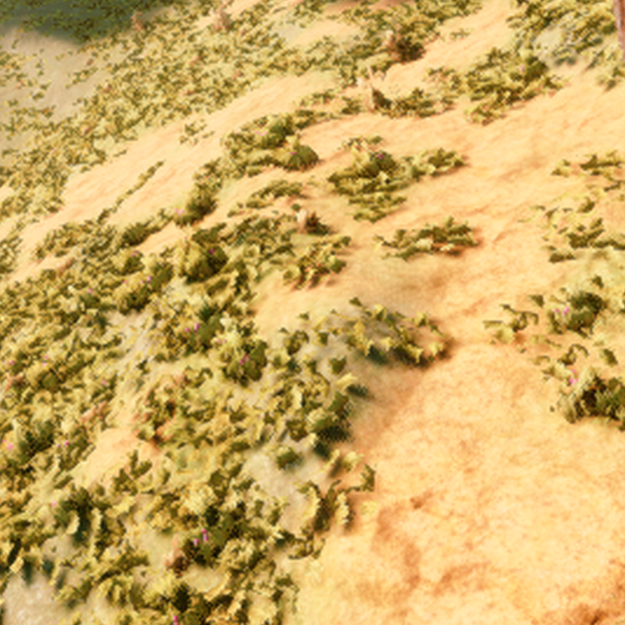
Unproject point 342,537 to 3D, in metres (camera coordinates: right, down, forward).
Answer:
(0.21, 1.87, 6.82)

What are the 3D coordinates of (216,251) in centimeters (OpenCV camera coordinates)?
(-140, -90, 1056)

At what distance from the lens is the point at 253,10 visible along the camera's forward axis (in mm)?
24452

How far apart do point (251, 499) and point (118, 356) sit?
431cm

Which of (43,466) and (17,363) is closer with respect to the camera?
(43,466)

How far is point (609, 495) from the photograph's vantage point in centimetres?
625

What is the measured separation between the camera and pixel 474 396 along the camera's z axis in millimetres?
7609

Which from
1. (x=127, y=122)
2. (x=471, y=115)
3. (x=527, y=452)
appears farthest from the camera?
(x=127, y=122)

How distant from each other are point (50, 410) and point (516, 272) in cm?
668

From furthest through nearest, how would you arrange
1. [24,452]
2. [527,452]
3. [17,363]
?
1. [17,363]
2. [24,452]
3. [527,452]

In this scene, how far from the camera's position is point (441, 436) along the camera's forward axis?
7351 mm

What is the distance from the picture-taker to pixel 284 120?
46.0 feet

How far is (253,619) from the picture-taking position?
6.68m

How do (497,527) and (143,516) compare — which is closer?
(497,527)

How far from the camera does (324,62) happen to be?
17885 mm

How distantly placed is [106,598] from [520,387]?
14.9 feet

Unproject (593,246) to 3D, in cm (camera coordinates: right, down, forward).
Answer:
(308, -80, 884)

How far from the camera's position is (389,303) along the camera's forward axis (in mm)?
8813

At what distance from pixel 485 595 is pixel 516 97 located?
9.09 m

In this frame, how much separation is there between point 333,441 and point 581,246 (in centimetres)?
373

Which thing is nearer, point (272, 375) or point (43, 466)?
point (272, 375)

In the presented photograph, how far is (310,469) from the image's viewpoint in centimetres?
736

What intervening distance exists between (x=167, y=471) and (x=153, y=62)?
63.6 feet
